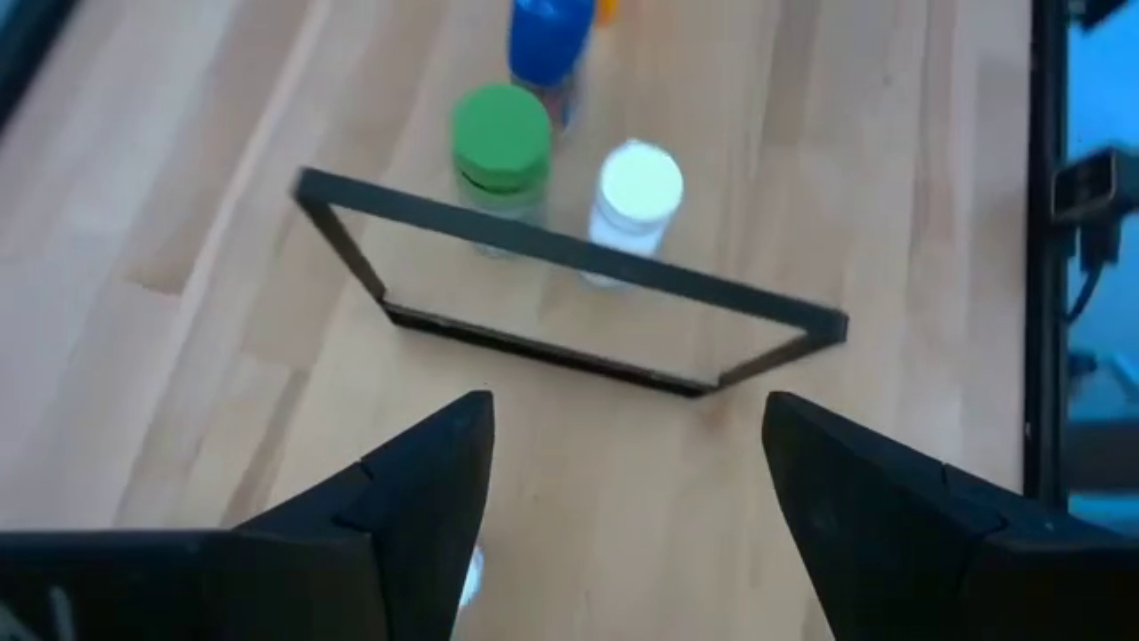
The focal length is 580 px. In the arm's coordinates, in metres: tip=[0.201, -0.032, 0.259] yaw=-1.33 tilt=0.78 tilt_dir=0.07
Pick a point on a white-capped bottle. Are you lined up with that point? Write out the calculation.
White-capped bottle: at (638, 198)
Going straight down, the gripper lands at: (522, 533)
Error right in the picture ≈ 0.037 m
Error up in the picture ≈ 0.135 m
Picture right, in the arm's axes = (cos(yaw), sin(yaw)) = (cos(-1.33), sin(-1.33)) = (0.238, -0.971)
Picture up, in the arm's axes = (-sin(yaw), cos(yaw)) = (0.971, 0.238)
Move = error right × picture right + error up × picture up = 0.037 × (0.238, -0.971) + 0.135 × (0.971, 0.238) = (0.140, -0.004) m
Target = tip + move = (0.201, -0.032) + (0.140, -0.004) = (0.341, -0.036) m
Distance to move = √(0.140² + (-0.004)²) = 0.140 m
Lined up (within 0.02 m)? 0.140 ≥ 0.02, so no
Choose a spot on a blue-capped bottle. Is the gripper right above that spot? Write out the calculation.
Blue-capped bottle: at (531, 54)
Going straight down, the gripper lands at: (522, 533)
Error right in the picture ≈ -0.016 m
Error up in the picture ≈ 0.213 m
Picture right, in the arm's axes = (cos(yaw), sin(yaw)) = (cos(-1.33), sin(-1.33)) = (0.238, -0.971)
Picture up, in the arm's axes = (-sin(yaw), cos(yaw)) = (0.971, 0.238)
Move = error right × picture right + error up × picture up = -0.016 × (0.238, -0.971) + 0.213 × (0.971, 0.238) = (0.203, 0.066) m
Target = tip + move = (0.201, -0.032) + (0.203, 0.066) = (0.404, 0.034) m
Distance to move = √(0.203² + 0.066²) = 0.213 m
Lined up (within 0.02 m)? 0.213 ≥ 0.02, so no
